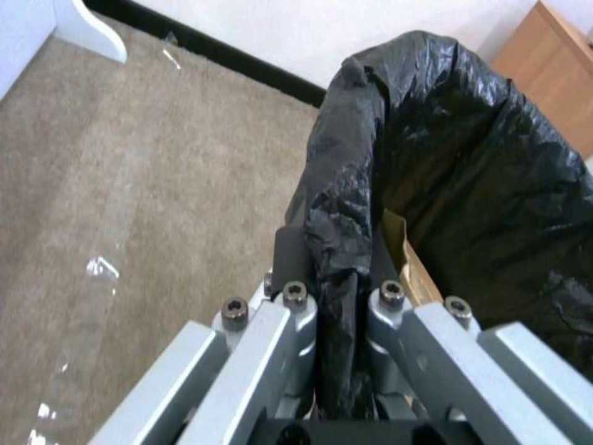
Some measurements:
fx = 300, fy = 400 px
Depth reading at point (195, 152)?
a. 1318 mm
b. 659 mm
b. 659 mm
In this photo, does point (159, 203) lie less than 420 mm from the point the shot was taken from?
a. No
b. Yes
a. No
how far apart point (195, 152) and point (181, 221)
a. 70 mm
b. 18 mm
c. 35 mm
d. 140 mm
d. 140 mm
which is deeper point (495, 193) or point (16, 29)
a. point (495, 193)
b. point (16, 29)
b. point (16, 29)
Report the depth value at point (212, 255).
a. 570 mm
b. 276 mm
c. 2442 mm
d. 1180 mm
a. 570 mm
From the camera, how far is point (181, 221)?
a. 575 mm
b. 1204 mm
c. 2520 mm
a. 575 mm
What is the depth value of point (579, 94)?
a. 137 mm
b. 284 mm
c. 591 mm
c. 591 mm
